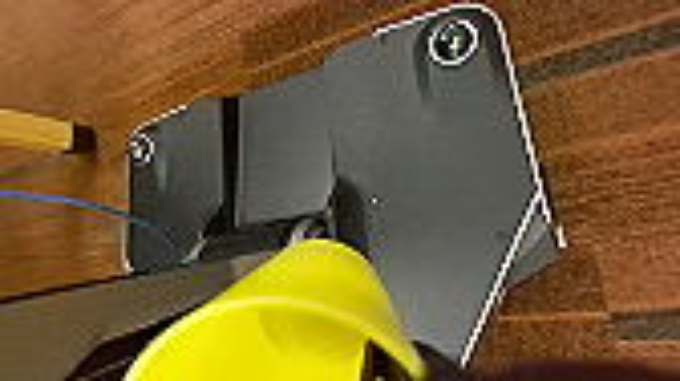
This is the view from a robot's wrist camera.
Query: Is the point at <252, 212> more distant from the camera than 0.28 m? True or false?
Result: True
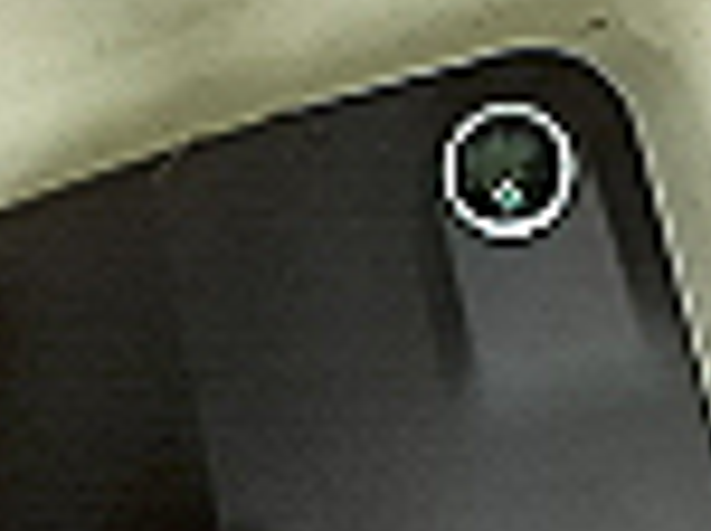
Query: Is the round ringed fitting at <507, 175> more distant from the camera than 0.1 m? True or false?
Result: True
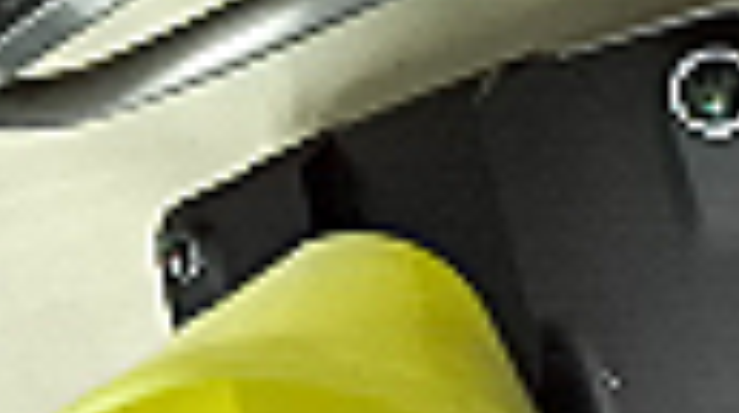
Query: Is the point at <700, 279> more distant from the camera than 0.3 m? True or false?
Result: True
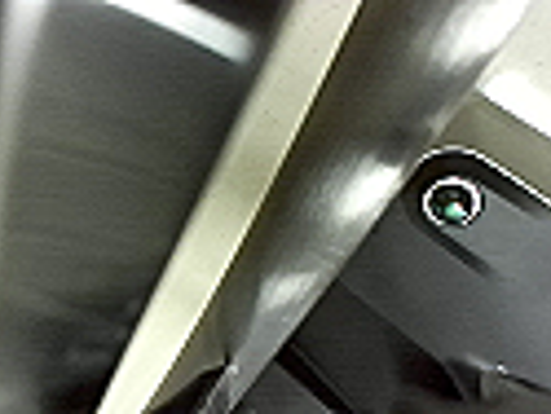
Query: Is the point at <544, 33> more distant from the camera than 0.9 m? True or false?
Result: False
